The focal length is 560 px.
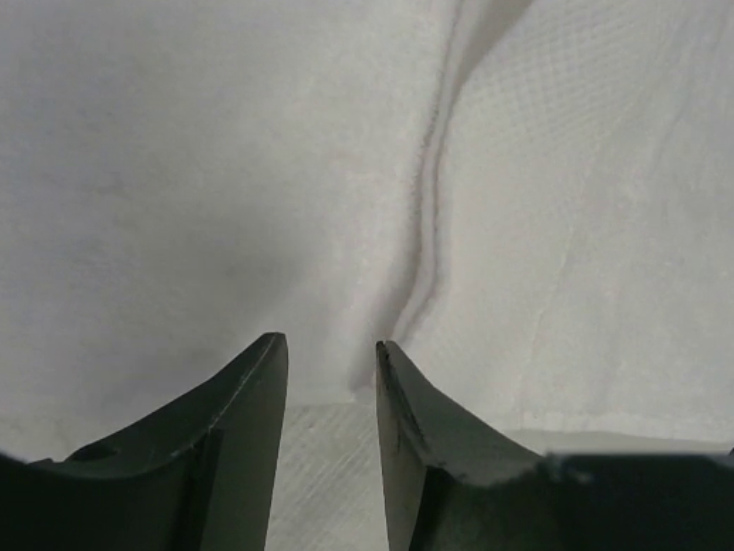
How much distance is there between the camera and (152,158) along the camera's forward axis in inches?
6.28

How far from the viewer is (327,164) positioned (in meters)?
0.187

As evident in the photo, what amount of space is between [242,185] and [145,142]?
3.1cm

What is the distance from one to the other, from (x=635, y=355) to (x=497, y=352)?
0.104 metres

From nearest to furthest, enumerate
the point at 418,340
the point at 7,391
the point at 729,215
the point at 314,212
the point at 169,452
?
1. the point at 169,452
2. the point at 7,391
3. the point at 314,212
4. the point at 418,340
5. the point at 729,215

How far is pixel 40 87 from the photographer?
141 mm

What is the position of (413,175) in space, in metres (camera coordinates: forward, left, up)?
(0.207, -0.017, 0.037)

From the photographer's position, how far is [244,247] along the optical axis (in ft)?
0.591

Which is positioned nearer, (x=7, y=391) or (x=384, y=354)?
(x=384, y=354)

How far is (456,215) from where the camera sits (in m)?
0.222

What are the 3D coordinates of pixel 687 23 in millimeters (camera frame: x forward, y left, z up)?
(258, -146, 115)

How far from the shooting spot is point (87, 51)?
0.144 meters

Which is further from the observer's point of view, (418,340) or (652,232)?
(652,232)

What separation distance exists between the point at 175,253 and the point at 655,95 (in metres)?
0.225

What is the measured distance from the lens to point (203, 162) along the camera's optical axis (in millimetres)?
167

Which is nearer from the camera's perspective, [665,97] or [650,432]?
[665,97]

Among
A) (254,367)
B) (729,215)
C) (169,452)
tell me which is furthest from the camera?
(729,215)

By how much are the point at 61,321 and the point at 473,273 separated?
0.154 m

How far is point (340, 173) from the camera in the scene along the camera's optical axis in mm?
191

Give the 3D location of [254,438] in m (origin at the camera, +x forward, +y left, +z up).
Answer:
(0.101, 0.021, -0.030)

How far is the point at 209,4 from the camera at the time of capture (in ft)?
0.513

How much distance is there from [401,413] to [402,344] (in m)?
0.133

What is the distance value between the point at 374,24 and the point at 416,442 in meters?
0.148
